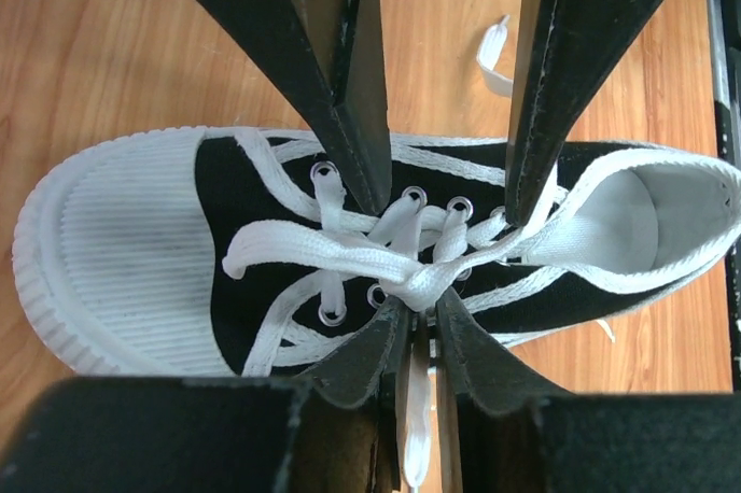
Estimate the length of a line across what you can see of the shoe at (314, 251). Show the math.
True size ≈ 21.6 cm
Endpoints: (13, 251), (726, 251)
Size in pixels = 726 − 13 = 713 px
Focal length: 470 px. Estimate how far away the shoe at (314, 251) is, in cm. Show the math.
Distance = focal length × true size ÷ size in pixels = 470 × 21.6 ÷ 713 = 14.2 cm
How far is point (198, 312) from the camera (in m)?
0.129
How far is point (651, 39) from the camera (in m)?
0.305
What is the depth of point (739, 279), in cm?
30.3
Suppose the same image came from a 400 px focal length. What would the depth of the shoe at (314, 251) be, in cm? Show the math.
Distance = focal length × true size ÷ size in pixels = 400 × 21.6 ÷ 713 = 12.1 cm
